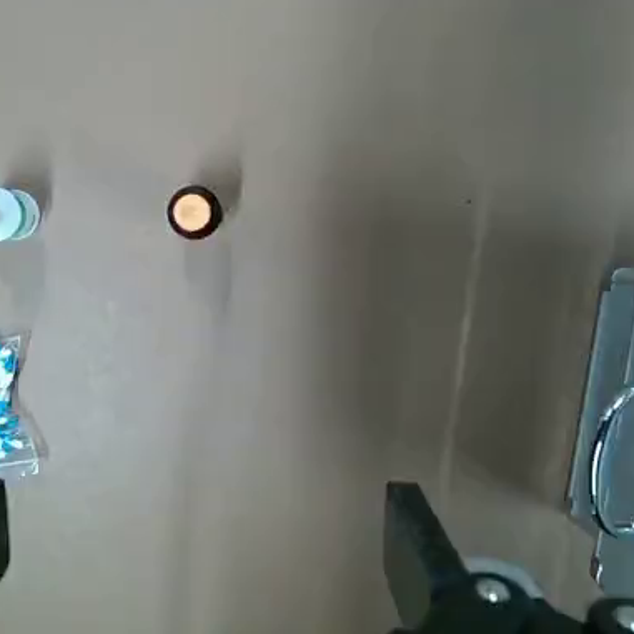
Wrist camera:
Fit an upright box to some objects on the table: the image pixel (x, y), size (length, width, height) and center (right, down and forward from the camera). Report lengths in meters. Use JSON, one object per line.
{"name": "black and beige bottle", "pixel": [193, 212], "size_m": [0.042, 0.041, 0.096], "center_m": [-0.102, -0.088, 0.540]}

